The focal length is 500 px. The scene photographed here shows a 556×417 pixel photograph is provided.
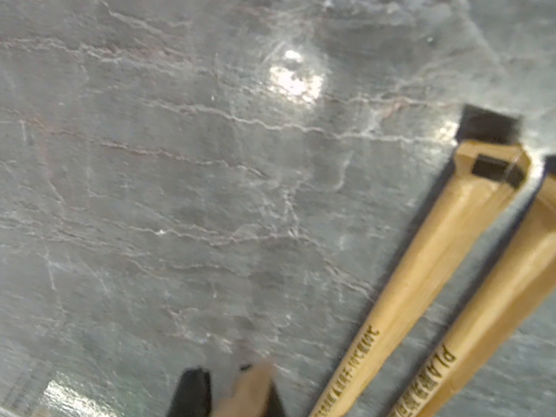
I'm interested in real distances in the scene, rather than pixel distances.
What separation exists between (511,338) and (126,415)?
0.234 m

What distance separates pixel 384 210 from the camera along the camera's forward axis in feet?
0.453

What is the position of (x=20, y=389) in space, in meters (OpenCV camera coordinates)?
(-0.179, 0.115, 0.349)

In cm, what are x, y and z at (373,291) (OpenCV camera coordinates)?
(2.8, 2.2, 16.3)

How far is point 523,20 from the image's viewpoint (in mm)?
95

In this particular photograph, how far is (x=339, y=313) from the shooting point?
17.5 cm

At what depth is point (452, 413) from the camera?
0.197 meters

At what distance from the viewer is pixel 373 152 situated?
0.125 metres

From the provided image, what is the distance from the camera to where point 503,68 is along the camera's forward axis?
0.102 metres

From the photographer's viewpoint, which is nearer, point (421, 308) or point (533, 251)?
point (533, 251)

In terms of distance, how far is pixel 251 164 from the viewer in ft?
0.457

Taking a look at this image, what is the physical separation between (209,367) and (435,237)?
13.5cm

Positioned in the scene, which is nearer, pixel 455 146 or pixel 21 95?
pixel 455 146

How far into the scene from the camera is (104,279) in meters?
0.208

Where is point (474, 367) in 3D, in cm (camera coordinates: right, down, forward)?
(5.4, 4.0, 15.9)

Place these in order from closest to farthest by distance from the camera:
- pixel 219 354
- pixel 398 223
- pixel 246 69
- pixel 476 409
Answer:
pixel 246 69
pixel 398 223
pixel 476 409
pixel 219 354

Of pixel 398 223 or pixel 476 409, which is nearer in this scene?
pixel 398 223

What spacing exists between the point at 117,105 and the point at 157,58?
2.4 centimetres

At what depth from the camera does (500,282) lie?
0.136m

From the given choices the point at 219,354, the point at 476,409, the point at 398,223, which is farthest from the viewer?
the point at 219,354

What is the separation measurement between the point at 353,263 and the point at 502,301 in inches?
1.50

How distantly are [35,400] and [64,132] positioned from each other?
0.267 meters

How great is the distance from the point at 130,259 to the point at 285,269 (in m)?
0.064
